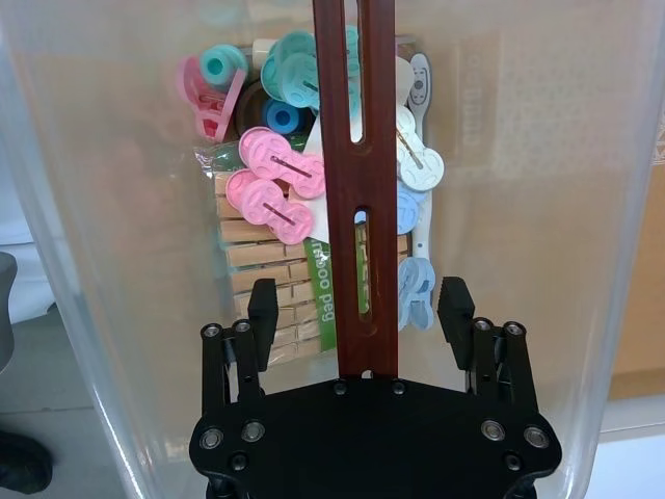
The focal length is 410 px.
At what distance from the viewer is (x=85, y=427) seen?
3.093 feet

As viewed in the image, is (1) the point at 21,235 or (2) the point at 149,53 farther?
(1) the point at 21,235

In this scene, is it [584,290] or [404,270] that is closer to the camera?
[404,270]

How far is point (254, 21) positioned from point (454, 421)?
0.242 metres

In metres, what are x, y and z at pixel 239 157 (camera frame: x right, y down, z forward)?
(-0.056, -0.057, 0.249)

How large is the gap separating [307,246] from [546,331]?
0.228m

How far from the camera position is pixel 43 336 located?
2.803 feet

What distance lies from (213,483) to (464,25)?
0.279 meters

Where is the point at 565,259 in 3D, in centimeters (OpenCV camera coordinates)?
(18.7, 0.7, 32.2)

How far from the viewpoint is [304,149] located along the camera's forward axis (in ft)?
0.775

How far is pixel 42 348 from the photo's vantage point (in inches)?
34.05

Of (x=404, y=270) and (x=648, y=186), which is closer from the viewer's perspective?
(x=404, y=270)

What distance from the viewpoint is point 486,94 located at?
0.272 metres

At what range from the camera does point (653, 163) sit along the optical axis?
300mm

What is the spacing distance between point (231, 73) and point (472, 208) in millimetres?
189

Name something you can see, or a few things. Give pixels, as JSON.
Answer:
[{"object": "handle", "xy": [329, 155]}]

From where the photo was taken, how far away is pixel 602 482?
1.197 feet

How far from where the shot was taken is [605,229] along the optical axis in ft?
1.034
